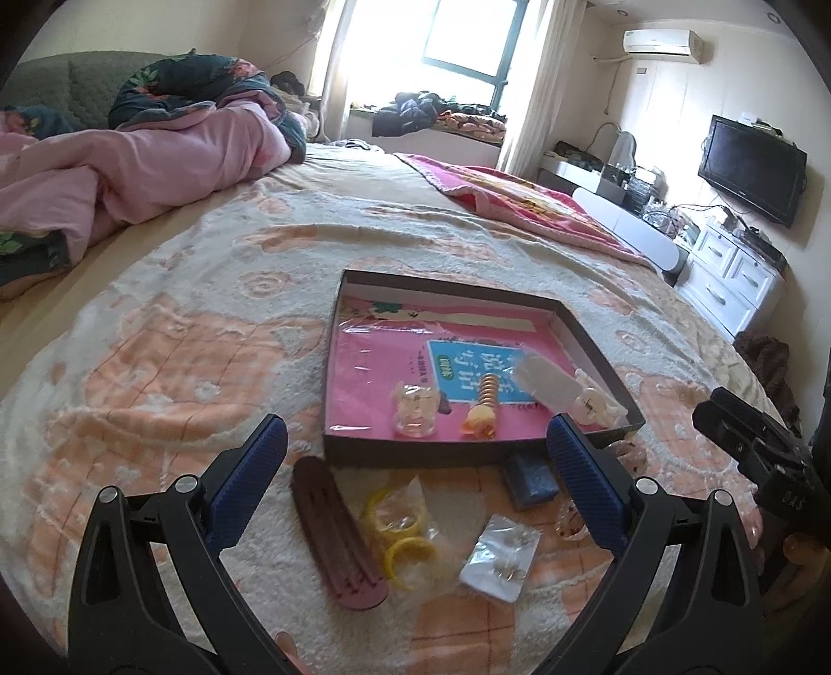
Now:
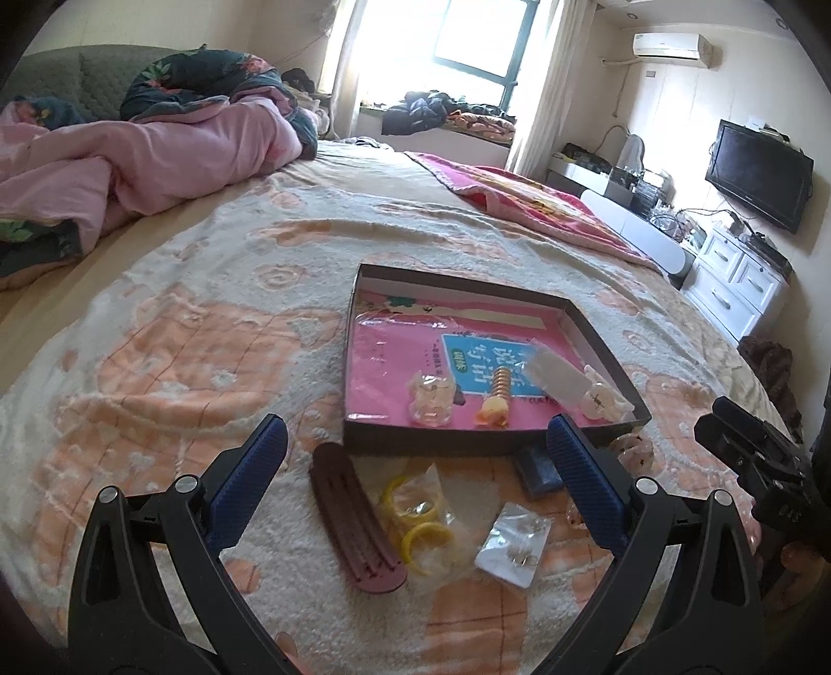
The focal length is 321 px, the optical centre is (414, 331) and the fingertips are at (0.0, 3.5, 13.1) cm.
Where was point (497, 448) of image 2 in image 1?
[484, 458]
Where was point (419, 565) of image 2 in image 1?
[402, 580]
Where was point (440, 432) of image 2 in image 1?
[424, 444]
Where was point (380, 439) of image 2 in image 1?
[363, 451]
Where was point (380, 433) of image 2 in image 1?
[363, 445]
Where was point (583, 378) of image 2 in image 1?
[574, 382]
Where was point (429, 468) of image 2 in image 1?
[412, 480]
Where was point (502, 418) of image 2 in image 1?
[489, 427]
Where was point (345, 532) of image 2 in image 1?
[326, 547]
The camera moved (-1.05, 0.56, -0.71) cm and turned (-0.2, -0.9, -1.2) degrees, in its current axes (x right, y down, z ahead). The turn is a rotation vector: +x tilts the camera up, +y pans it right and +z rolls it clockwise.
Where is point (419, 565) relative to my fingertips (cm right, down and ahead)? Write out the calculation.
In image 1: (402, 580)
Lens distortion: too large to triangulate
Depth by eye ≈ 14.9 cm
Right of the camera ≈ 0.3 cm
Down from the camera ≈ 13.5 cm
Offset = (right, down, depth) - fingertips = (0.3, 13.5, 14.9) - (0.0, 3.5, 13.1) = (0.3, 10.0, 1.8) cm
Is that point where the fingertips would close? no
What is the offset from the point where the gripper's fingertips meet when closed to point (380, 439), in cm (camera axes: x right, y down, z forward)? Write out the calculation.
In image 1: (363, 451)
Lens distortion: too large to triangulate
Depth by eye ≈ 20.6 cm
Right of the camera ≈ -2.3 cm
Down from the camera ≈ 7.3 cm
Offset = (right, down, depth) - fingertips = (-2.3, 7.3, 20.6) - (0.0, 3.5, 13.1) = (-2.3, 3.8, 7.5) cm
Is that point where the fingertips would close? no
